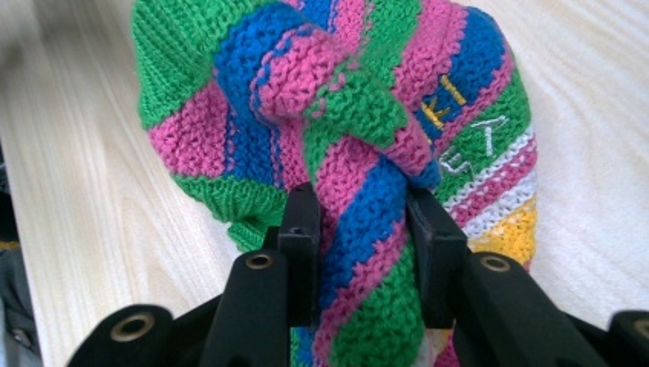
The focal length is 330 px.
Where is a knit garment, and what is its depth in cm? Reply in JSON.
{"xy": [354, 95], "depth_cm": 7.0}
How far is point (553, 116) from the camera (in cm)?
13.0
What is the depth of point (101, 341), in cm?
5.0
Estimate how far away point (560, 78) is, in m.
0.134
